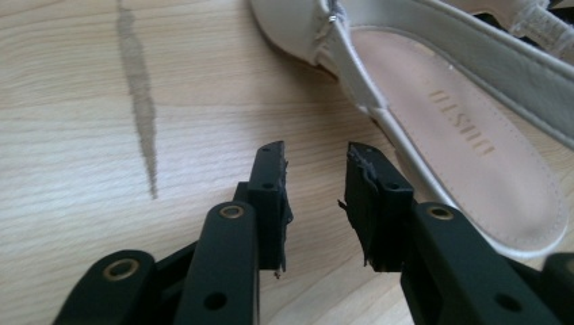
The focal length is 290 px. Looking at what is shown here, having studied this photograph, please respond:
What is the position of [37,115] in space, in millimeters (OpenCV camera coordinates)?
(-96, -18, 111)

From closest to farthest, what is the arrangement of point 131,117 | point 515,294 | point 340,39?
1. point 515,294
2. point 340,39
3. point 131,117

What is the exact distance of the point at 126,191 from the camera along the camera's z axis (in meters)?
0.12

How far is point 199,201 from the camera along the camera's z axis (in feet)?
0.41

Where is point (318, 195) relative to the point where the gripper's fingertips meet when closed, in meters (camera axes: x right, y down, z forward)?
(0.005, 0.014, 0.031)

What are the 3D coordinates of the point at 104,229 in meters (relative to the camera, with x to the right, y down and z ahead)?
(-0.069, 0.025, 0.110)

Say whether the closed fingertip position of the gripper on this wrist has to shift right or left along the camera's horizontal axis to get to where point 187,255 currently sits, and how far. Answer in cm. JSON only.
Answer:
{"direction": "left", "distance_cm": 3.4}

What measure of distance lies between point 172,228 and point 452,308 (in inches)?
3.94

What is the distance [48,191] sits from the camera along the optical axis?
0.11 metres

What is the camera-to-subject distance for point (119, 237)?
0.363 feet

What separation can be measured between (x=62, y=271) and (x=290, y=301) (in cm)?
8.6

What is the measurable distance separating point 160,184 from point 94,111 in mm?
40

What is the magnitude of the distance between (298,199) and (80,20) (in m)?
0.12

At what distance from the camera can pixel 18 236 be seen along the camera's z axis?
0.10 m

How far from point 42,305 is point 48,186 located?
41 millimetres

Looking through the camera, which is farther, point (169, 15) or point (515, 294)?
point (169, 15)

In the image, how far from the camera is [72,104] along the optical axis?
0.382 ft

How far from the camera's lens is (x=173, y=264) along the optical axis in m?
0.07

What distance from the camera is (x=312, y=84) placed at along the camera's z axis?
15.7 centimetres

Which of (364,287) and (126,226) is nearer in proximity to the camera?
(126,226)

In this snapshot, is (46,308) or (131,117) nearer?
(46,308)

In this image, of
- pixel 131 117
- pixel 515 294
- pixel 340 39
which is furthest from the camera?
pixel 131 117

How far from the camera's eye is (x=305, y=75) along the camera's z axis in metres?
0.16

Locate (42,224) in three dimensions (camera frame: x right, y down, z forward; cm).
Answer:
(-8.7, 2.2, 10.4)

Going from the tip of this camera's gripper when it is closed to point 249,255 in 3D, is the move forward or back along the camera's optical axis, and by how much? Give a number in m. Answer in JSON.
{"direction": "back", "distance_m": 0.052}

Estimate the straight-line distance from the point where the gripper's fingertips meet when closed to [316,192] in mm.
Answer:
33

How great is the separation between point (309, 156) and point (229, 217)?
8.0 centimetres
